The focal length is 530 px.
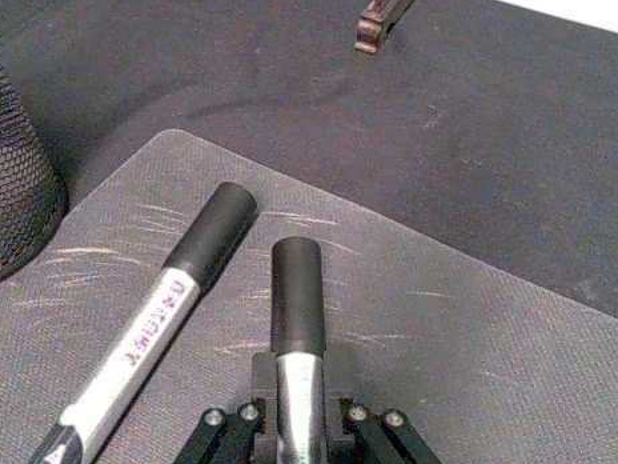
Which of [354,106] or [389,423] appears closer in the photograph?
[389,423]

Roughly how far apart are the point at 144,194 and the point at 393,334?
0.12 meters

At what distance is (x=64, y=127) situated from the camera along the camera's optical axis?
10.16 inches

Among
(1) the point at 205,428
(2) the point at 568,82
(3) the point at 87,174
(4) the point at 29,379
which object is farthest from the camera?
(2) the point at 568,82

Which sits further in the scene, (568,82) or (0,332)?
(568,82)

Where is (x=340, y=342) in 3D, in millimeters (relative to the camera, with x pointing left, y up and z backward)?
(-11, -40, -198)

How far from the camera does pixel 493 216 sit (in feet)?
0.78

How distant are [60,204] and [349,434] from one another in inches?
6.23

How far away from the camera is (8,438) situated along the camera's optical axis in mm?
170

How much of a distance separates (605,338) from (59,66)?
0.30 m

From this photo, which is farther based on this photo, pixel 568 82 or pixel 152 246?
pixel 568 82

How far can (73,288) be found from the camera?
0.667 ft

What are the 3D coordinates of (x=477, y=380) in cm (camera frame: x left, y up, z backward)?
(-5.9, -5.2, -19.3)

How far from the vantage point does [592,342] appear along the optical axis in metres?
0.20

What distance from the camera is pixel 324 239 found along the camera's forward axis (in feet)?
0.74

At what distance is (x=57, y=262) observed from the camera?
210 mm

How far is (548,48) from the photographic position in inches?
12.49

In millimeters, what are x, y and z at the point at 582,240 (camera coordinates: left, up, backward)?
(-117, -3, -232)

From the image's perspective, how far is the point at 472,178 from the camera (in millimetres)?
251

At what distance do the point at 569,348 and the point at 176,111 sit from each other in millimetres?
208

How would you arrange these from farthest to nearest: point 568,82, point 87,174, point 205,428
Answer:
1. point 568,82
2. point 87,174
3. point 205,428

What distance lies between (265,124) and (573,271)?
0.507ft
